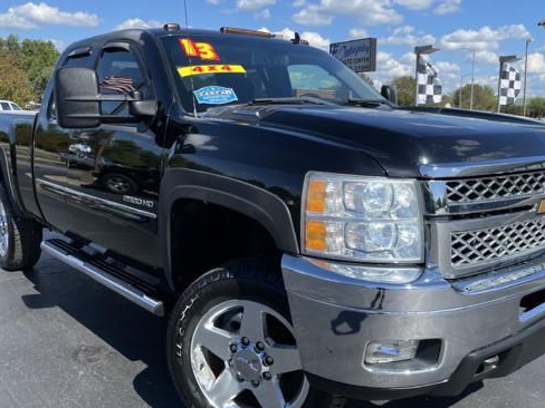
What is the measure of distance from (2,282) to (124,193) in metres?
2.65

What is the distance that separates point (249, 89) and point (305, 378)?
1.70 metres

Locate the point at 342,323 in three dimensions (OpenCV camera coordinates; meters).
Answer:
(0.24, 0.41, 1.95)

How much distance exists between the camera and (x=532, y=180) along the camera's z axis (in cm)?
222

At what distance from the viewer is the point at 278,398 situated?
2392 mm

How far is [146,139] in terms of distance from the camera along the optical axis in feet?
9.86

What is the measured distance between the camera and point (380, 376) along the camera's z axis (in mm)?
1969

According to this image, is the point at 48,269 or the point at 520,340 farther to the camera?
the point at 48,269

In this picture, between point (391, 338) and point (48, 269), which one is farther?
point (48, 269)

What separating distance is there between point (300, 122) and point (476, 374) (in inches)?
46.9

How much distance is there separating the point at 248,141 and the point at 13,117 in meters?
3.37

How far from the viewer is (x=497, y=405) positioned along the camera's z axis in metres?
2.90

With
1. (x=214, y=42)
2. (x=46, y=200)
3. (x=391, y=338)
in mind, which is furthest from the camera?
(x=46, y=200)

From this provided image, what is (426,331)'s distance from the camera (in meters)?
1.90

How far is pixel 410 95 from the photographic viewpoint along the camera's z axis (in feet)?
118

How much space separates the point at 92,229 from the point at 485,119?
8.21 ft

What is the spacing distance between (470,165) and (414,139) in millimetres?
217

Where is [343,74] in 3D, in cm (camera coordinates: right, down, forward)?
(50, -92, 401)

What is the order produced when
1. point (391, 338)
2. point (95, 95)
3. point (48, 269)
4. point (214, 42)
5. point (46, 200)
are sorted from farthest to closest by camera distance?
point (48, 269) → point (46, 200) → point (214, 42) → point (95, 95) → point (391, 338)

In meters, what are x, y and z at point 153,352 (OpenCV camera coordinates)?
(-0.74, 0.93, 3.61)

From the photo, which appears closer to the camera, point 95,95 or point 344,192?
point 344,192

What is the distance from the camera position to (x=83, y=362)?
11.4 ft

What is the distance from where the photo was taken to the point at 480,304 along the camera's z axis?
197 centimetres
